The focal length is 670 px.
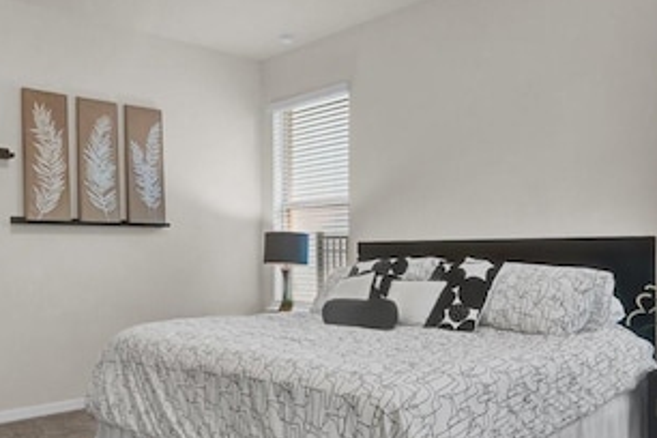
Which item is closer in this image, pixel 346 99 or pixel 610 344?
pixel 610 344

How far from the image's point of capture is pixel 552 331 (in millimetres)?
2974

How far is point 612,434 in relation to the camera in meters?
2.80

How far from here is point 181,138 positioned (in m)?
5.09

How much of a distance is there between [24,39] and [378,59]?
235 centimetres

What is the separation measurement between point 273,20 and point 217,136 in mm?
1089

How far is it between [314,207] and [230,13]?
157 centimetres

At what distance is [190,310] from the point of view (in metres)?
5.09

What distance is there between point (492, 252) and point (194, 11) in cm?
251

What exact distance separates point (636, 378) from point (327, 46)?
3.22 m

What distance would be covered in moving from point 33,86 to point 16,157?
0.49 meters

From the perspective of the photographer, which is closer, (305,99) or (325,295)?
(325,295)

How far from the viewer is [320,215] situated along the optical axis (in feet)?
17.1

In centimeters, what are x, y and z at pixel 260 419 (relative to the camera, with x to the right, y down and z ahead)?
(-24, 70, 229)

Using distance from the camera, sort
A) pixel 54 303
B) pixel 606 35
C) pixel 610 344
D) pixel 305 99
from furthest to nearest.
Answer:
pixel 305 99, pixel 54 303, pixel 606 35, pixel 610 344

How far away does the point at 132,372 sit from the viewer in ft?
9.72

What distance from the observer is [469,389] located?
2128mm

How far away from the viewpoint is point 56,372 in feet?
14.4

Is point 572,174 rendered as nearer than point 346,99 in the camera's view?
Yes

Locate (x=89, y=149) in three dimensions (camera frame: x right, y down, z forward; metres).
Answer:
(-1.64, -0.47, 4.54)

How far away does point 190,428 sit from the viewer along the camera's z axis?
2.60 meters

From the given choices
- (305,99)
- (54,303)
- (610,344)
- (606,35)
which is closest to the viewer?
(610,344)

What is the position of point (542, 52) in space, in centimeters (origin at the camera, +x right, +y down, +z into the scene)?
(117, -92, 378)
